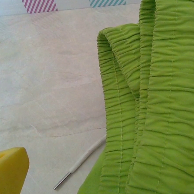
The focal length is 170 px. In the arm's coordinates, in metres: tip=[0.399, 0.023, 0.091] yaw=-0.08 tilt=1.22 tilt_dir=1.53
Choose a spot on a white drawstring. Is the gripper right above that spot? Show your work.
White drawstring: pixel (80, 161)
Spot straight below the gripper: (123, 192)
Offset right in the picture ≈ -0.042 m
Offset up in the picture ≈ 0.030 m
Picture right, in the arm's axes = (cos(yaw), sin(yaw)) = (cos(-0.08), sin(-0.08)) = (0.997, -0.080)
Picture up, in the arm's axes = (-sin(yaw), cos(yaw)) = (0.080, 0.997)
Move = offset right × picture right + offset up × picture up = -0.042 × (0.997, -0.080) + 0.030 × (0.080, 0.997) = (-0.039, 0.033) m
Target = tip + move = (0.399, 0.023) + (-0.039, 0.033) = (0.360, 0.056) m
Distance to move = √((-0.039)² + 0.033²) = 0.051 m
Lined up (within 0.02 m)? 0.051 ≥ 0.02, so no
